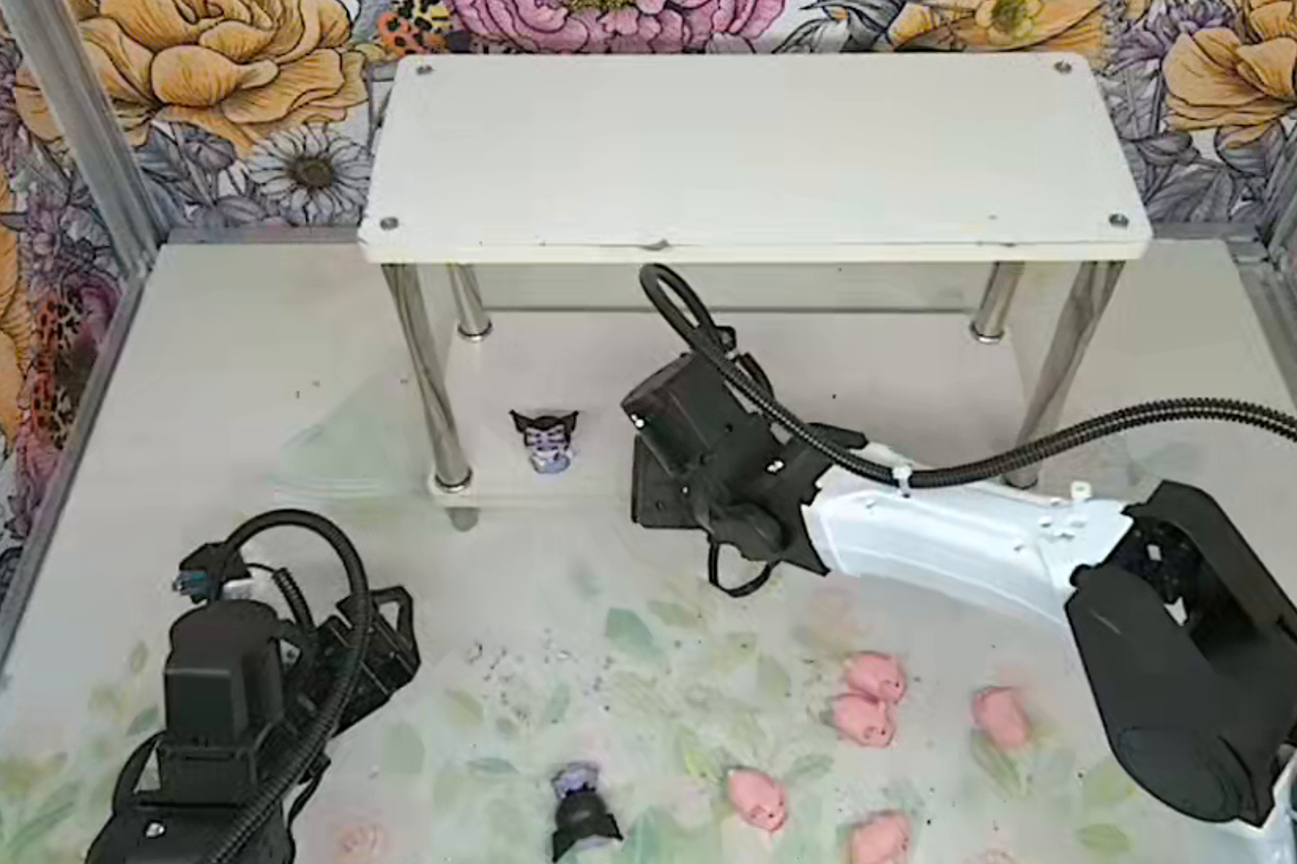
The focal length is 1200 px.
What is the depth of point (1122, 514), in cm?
56.1
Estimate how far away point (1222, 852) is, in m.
0.58
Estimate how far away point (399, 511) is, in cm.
101.9
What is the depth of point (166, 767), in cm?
63.2
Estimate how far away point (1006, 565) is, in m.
0.58
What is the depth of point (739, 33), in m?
1.09
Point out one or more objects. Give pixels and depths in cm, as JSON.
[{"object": "black purple figure toy", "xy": [580, 815], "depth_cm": 83.8}, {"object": "purple black-eared figure toy", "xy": [547, 443], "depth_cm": 93.0}, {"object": "white two-tier shelf", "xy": [470, 167], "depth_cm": 79.6}]
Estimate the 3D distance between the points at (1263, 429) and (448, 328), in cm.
69.6
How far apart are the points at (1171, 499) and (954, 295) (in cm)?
64.6
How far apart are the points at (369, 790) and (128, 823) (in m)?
0.29
